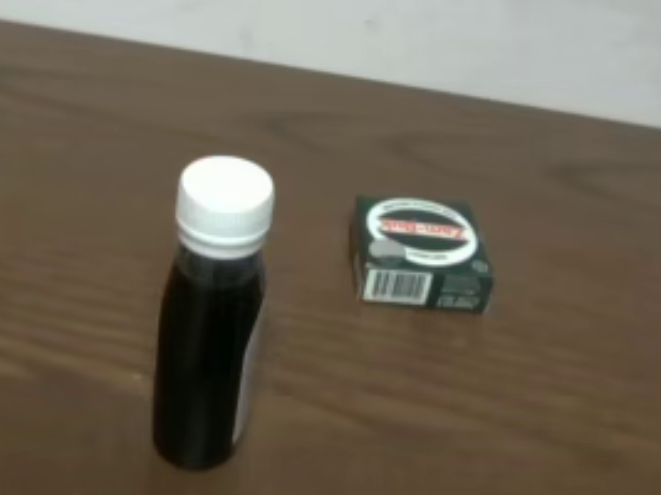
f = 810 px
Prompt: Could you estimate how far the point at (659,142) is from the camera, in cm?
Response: 60.2 cm

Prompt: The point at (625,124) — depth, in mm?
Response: 617 mm

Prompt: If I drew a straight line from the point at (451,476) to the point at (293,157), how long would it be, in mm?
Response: 240 mm

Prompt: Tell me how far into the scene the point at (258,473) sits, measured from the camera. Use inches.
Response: 11.8 in

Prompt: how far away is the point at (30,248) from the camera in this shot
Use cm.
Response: 38.1 cm

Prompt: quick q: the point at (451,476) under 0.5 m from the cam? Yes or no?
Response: yes

